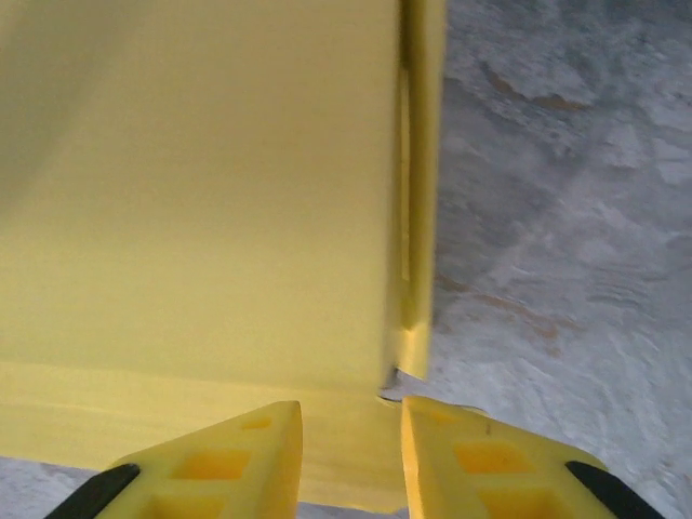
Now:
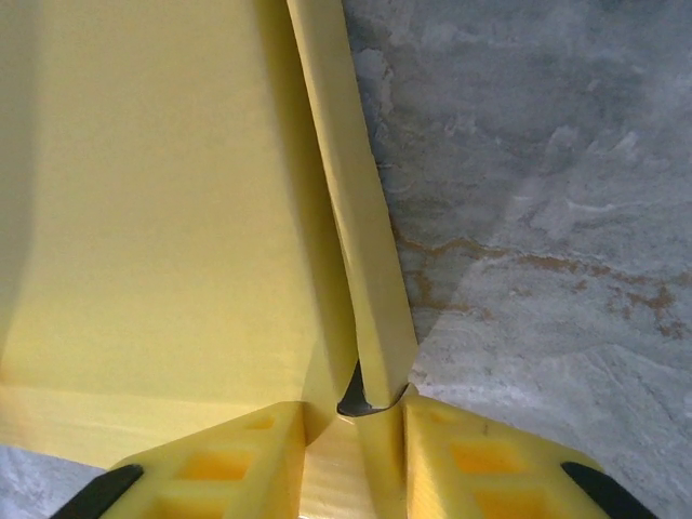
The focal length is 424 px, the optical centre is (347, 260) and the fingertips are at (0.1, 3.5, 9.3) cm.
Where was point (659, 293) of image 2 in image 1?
[550, 328]
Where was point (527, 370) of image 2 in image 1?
[465, 371]
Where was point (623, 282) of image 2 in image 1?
[532, 319]
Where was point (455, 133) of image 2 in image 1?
[452, 206]
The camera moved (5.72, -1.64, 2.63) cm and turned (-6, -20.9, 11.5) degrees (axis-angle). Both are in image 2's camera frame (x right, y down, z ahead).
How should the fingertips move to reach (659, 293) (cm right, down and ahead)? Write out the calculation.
Match in image 1: (550, 328)
Lens distortion: small
Corrected for the turn = (550, 328) rotated by (6, 20.9, -11.5) degrees = (799, 224)
Disparity in x = 799 − 659 = 140 px
Pixels from centre = 799 − 347 = 452 px
Depth = (focal length × move right − pixels from centre × move ahead) ÷ disparity = (424 × 5.72 − 452 × 2.63) ÷ 140 = (2425.28 − 1188.76) ÷ 140 = 1236.52 ÷ 140 = 8.8 cm
Right of the camera = (x − centre x) × depth ÷ focal length = (659 − 347) × 8.8 ÷ 424 = 6.5 cm
Down from the camera = (y − centre y) × depth ÷ focal length = (293 − 260) × 8.8 ÷ 424 = 0.7 cm
Offset = (right, down, depth) − fingertips = (6.5, 0.7, 8.8) − (0.1, 3.5, 9.3) = (6.4, -2.8, -0.5) cm
Between the fingers? no
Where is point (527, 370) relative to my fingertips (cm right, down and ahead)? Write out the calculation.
Match in image 1: (465, 371)
Lens distortion: small
Corrected for the turn = (465, 371) rotated by (6, 20.9, -11.5) degrees = (675, 294)
Disparity in x = 675 − 527 = 148 px
Pixels from centre = 675 − 347 = 328 px
Depth = (focal length × move right − pixels from centre × move ahead) ÷ disparity = (424 × 5.72 − 328 × 2.63) ÷ 148 = (2425.28 − 862.64) ÷ 148 = 1562.64 ÷ 148 = 10.6 cm
Right of the camera = (x − centre x) × depth ÷ focal length = (527 − 347) × 10.6 ÷ 424 = 4.5 cm
Down from the camera = (y − centre y) × depth ÷ focal length = (370 − 260) × 10.6 ÷ 424 = 2.8 cm
Offset = (right, down, depth) − fingertips = (4.5, 2.8, 10.6) − (0.1, 3.5, 9.3) = (4.4, -0.7, 1.3) cm
Between the fingers? maybe
